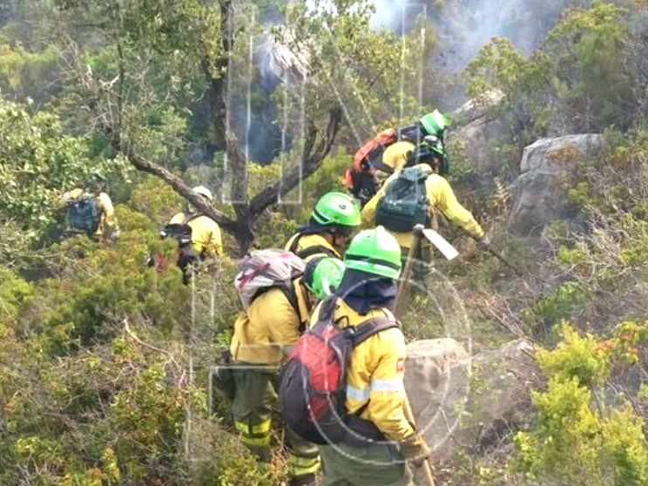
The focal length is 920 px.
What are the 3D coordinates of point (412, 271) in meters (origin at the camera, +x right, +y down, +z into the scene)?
(0.67, 0.21, 6.98)

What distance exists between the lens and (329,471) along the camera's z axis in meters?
4.27

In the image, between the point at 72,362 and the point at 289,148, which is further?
the point at 289,148

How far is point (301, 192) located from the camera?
1031cm

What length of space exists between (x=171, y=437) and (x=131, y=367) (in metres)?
0.63

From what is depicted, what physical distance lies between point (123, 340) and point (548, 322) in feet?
9.99

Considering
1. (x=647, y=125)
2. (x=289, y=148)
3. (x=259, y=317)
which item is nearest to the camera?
(x=259, y=317)

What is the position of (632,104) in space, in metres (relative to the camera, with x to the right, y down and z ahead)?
(3.25, -1.46, 9.68)

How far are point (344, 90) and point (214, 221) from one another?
1.77m

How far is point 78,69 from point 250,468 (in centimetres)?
441

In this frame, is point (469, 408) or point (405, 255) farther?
point (405, 255)

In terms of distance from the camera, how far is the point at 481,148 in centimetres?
1116

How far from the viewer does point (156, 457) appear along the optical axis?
5759mm

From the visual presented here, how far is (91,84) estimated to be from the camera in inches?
331

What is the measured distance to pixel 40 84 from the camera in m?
23.6

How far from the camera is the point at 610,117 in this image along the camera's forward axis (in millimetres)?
9807

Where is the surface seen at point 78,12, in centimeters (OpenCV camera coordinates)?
(-222, -209, 838)

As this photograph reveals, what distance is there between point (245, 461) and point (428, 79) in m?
10.8

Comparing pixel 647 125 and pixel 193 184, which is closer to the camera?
pixel 647 125

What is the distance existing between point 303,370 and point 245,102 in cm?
678

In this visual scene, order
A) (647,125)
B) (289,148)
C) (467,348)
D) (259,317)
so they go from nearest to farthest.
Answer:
(259,317) → (467,348) → (647,125) → (289,148)

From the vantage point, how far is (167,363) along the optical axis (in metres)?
6.22

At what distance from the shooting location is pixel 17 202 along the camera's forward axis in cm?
642
